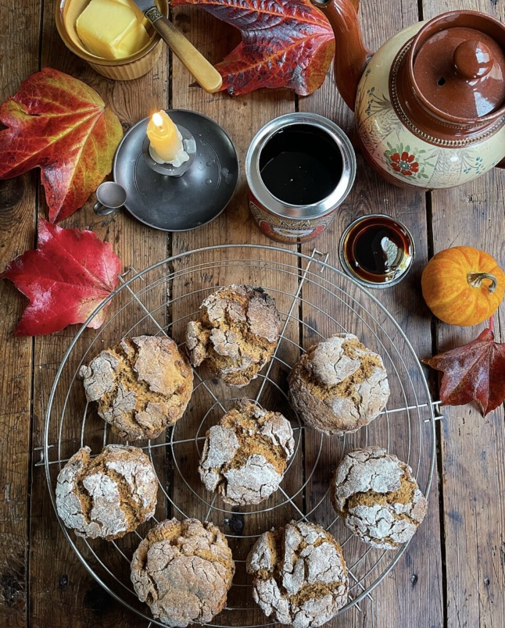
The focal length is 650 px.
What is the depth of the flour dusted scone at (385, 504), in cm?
46.8
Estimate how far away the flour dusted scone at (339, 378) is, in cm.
47.7
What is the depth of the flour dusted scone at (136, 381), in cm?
47.1
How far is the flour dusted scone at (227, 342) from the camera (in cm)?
47.5
